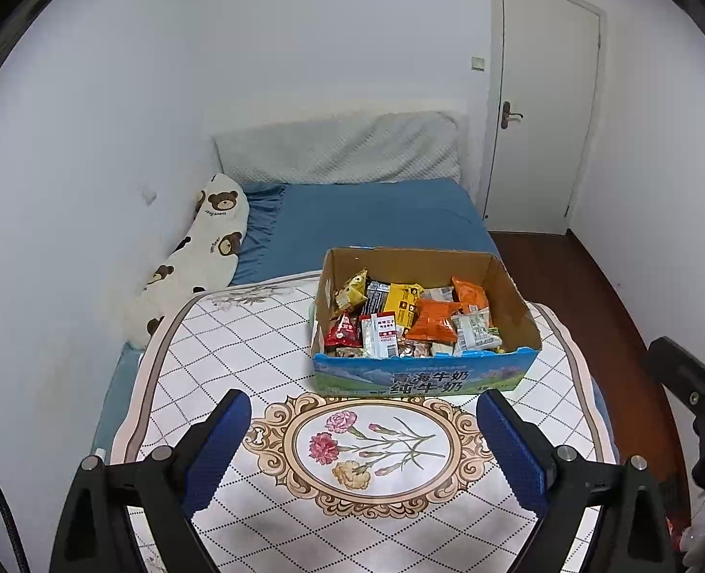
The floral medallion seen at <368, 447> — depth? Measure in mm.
366 millimetres
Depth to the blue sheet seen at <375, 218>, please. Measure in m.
1.391 metres
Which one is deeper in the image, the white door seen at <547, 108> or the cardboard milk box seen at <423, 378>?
The white door
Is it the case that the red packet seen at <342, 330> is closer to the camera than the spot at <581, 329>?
Yep
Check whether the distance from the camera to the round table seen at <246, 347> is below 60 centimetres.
Yep
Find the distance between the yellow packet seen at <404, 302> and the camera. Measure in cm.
52.3 centimetres
